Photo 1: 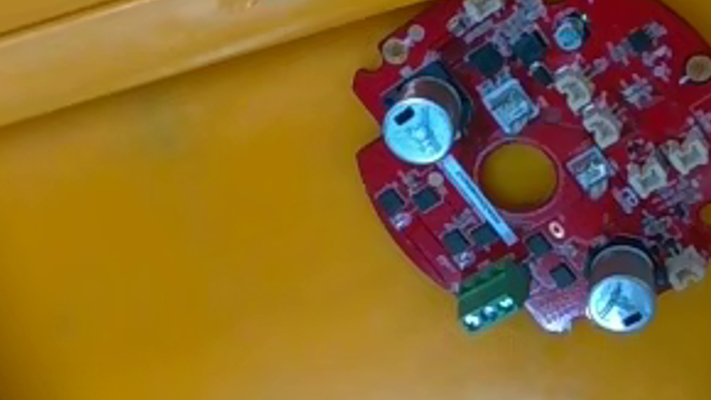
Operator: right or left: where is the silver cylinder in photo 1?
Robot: right
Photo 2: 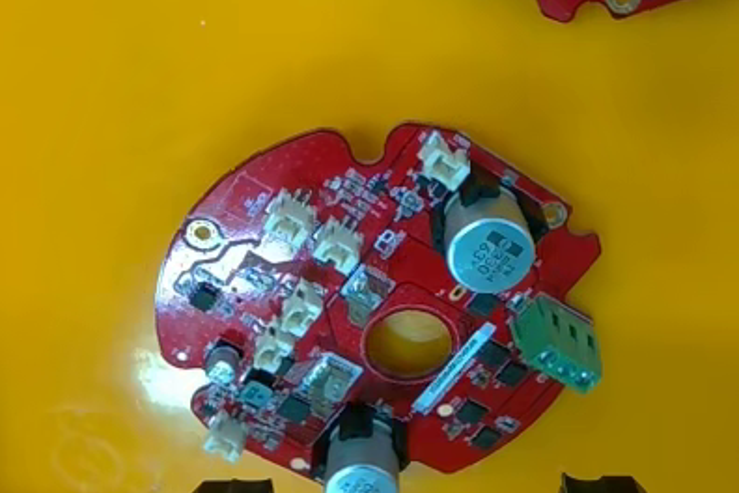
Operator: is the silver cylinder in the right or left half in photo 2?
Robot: right
